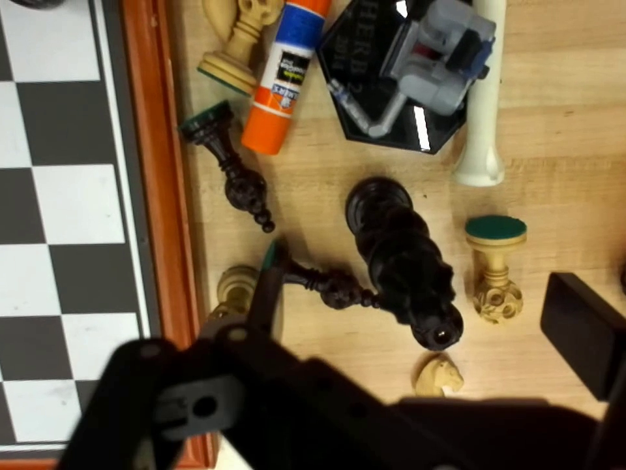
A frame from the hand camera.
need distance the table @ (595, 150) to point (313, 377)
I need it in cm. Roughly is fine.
23 centimeters.
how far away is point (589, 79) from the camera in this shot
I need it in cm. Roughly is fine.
24 centimeters.
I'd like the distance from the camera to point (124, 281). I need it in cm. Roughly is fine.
25 centimeters.
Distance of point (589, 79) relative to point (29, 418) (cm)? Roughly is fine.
35 centimeters.
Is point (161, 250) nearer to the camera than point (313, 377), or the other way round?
Point (313, 377).
